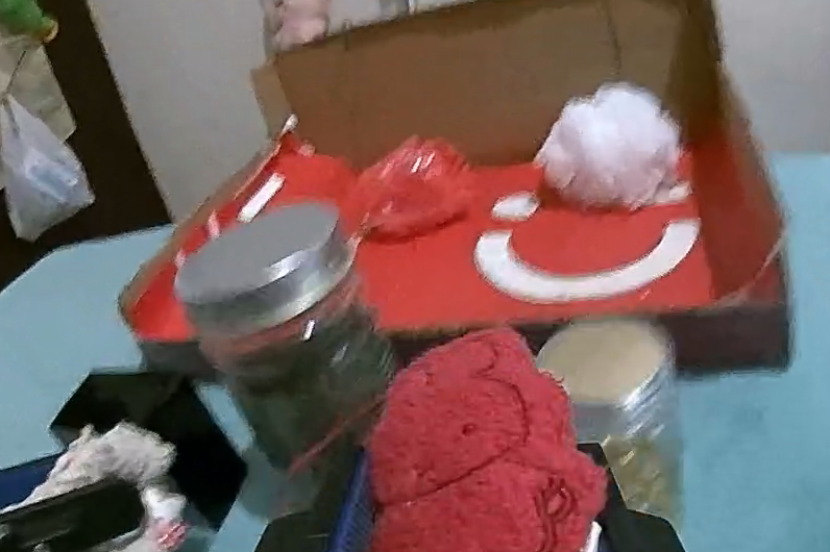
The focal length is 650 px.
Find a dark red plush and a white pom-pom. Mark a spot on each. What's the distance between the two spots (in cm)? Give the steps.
Dark red plush: at (489, 501), depth ≈ 9.1 cm
White pom-pom: at (611, 149), depth ≈ 38.5 cm
Gap across the image ≈ 15.1 cm
Depth gap = 38.5 - 9.1 = 29.4 cm
Straight-line distance = √(gap across the image² + depth gap²) = √(15.1² + 29.4²) = 33.1 cm
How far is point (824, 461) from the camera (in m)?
0.212
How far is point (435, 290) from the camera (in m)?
0.376
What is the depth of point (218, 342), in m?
0.176
